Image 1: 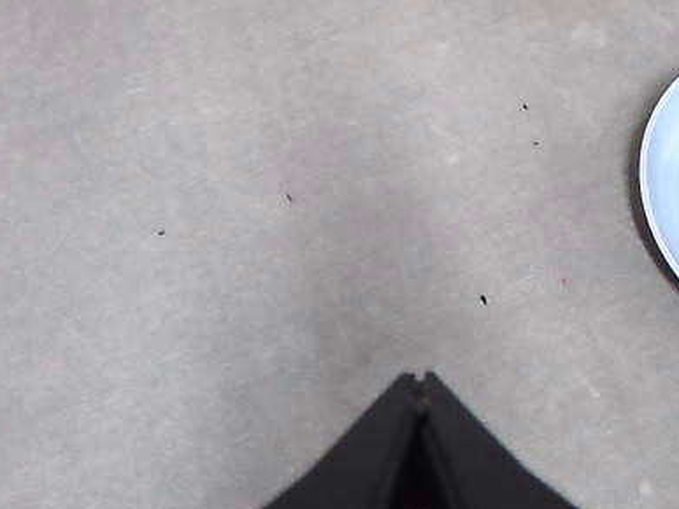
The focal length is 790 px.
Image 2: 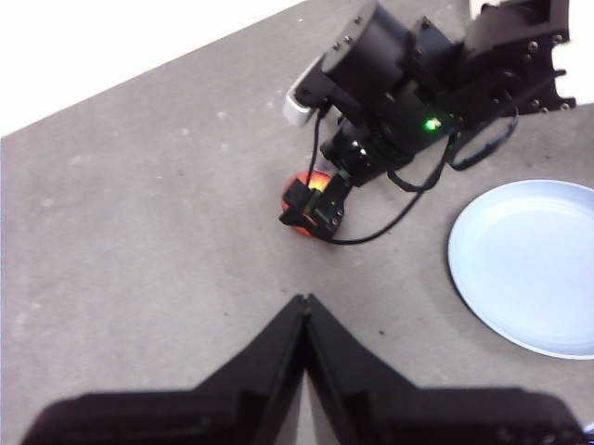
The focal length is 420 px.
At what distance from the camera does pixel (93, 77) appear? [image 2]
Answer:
764 mm
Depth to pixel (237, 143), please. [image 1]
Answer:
470 mm
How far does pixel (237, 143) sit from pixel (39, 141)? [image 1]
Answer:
119 mm
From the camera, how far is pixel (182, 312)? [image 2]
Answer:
509 mm
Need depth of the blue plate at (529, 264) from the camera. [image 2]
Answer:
443 mm
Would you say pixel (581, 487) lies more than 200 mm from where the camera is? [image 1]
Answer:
yep
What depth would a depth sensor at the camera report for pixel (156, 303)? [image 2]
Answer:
524 mm
